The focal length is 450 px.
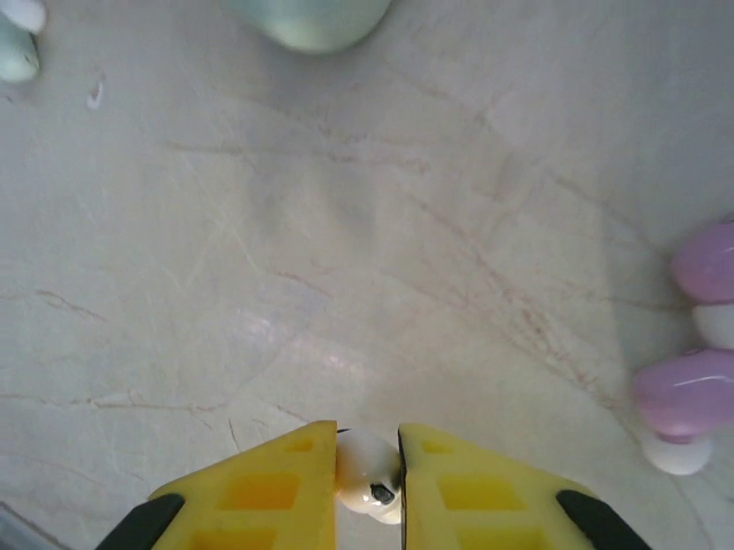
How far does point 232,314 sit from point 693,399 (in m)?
0.113

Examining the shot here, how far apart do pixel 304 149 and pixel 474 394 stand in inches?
3.02

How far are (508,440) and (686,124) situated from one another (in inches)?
3.14

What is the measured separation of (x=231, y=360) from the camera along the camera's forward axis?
134mm

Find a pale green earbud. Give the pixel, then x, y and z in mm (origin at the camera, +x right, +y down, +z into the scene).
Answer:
(17, 52), at (-106, -69, 138)

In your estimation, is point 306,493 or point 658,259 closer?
point 306,493

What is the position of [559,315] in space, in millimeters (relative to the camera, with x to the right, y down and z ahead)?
(45, 9, 103)

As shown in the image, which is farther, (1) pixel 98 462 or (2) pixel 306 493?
(1) pixel 98 462

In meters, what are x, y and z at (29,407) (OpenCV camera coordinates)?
(-0.124, 0.049, 0.167)

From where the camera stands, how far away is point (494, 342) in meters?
0.108

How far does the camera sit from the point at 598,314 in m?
0.100

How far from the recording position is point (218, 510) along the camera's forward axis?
61 mm

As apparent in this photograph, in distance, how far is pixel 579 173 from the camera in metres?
0.099

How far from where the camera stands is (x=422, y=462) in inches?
2.85

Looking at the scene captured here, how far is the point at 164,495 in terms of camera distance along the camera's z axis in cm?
6.4

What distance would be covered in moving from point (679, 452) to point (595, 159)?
0.063 metres

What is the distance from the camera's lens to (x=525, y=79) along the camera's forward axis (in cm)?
10.0

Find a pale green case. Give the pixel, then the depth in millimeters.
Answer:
(310,17), 91 millimeters

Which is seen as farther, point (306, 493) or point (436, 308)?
point (436, 308)
